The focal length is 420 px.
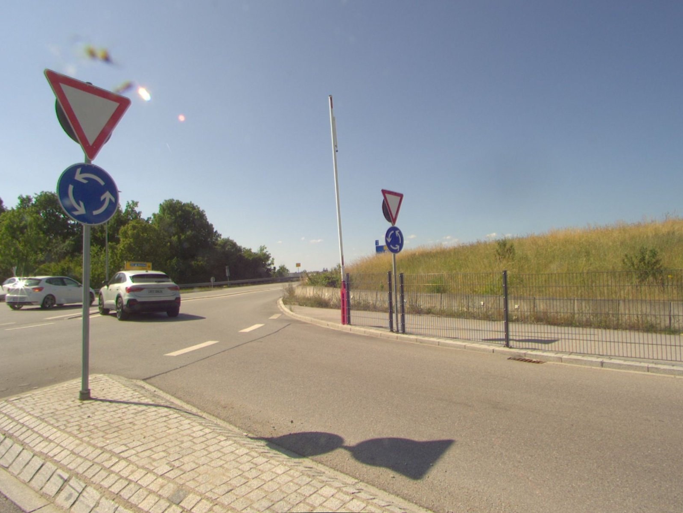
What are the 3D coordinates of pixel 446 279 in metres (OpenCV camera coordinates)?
(4.60, 0.99, 18.65)

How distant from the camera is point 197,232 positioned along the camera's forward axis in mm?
65602

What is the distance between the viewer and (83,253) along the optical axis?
55.5 m

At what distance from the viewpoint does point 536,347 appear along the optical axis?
786 centimetres

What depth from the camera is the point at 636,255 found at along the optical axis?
46.7ft

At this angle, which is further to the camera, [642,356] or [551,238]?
[551,238]

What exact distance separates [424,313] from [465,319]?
1.63m

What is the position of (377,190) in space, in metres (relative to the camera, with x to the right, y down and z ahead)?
(0.78, -1.36, 9.13)

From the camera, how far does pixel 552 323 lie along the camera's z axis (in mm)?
11245

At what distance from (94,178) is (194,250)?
2460 inches

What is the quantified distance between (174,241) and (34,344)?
55.8 m

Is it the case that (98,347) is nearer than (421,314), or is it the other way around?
(98,347)

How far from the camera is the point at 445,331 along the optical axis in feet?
33.4

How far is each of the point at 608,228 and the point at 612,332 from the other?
43.1 ft

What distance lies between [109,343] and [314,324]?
5148 mm

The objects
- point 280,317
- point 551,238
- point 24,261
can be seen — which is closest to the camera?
point 280,317

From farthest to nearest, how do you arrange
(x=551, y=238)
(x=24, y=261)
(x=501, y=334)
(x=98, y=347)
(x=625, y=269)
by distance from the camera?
(x=24, y=261) → (x=551, y=238) → (x=625, y=269) → (x=501, y=334) → (x=98, y=347)

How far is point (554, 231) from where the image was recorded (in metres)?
22.5

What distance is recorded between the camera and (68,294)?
18.9 m

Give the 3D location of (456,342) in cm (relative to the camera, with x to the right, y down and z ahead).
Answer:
(217, 157, 801)

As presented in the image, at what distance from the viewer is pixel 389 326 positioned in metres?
11.0

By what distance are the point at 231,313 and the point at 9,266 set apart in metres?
37.6

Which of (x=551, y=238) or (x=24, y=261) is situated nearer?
(x=551, y=238)
